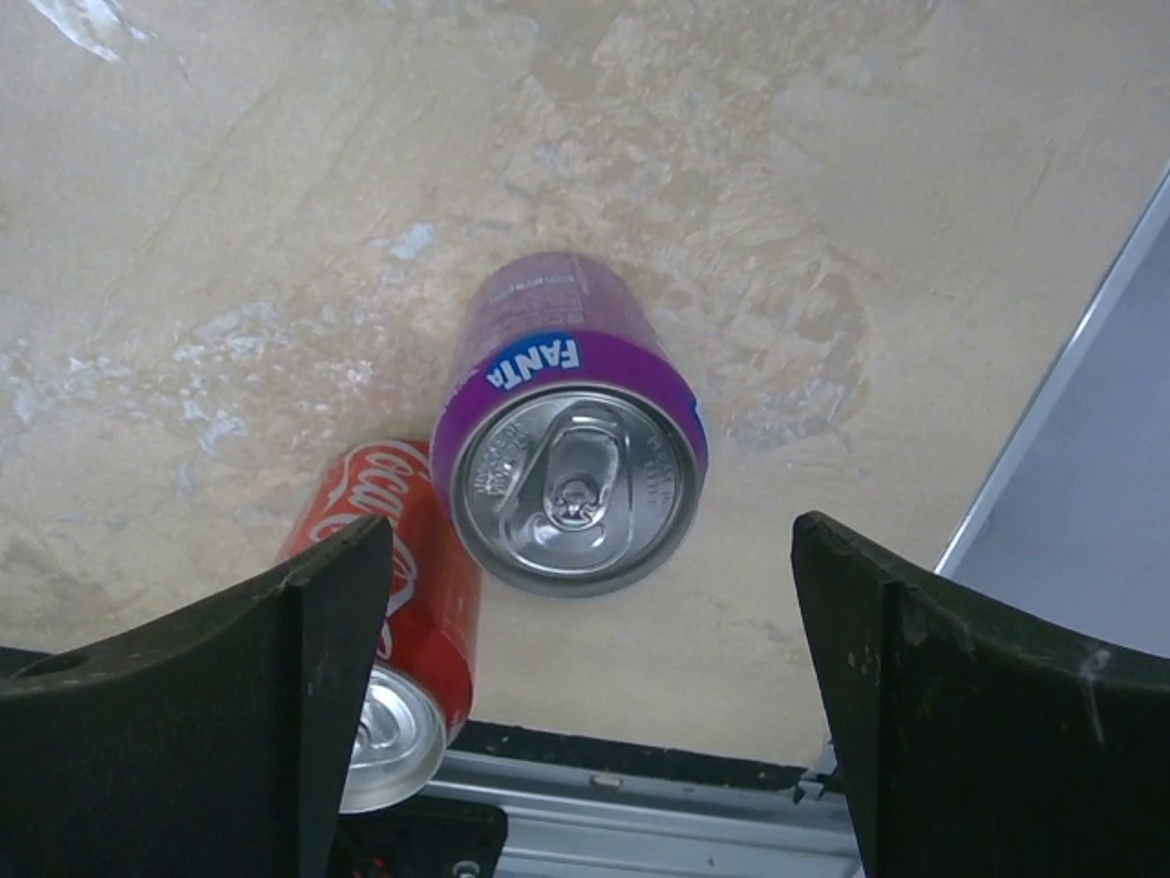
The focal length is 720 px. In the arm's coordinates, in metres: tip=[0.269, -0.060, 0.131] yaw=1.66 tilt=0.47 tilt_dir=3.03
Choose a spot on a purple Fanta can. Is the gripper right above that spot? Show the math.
Purple Fanta can: at (571, 480)
Where the gripper would land: (588, 505)
Offset right in the picture ≈ -0.003 m
Offset up in the picture ≈ 0.006 m
Picture right, in the arm's axes = (cos(yaw), sin(yaw)) = (cos(1.66), sin(1.66)) = (-0.089, 0.996)
Picture up, in the arm's axes = (-sin(yaw), cos(yaw)) = (-0.996, -0.089)
Move = offset right × picture right + offset up × picture up = -0.003 × (-0.089, 0.996) + 0.006 × (-0.996, -0.089) = (-0.006, -0.004) m
New position = tip + move = (0.269, -0.060) + (-0.006, -0.004) = (0.263, -0.064) m
Distance to move = √((-0.006)² + (-0.004)²) = 0.007 m
Lined up (within 0.02 m)? 0.007 < 0.02, so yes
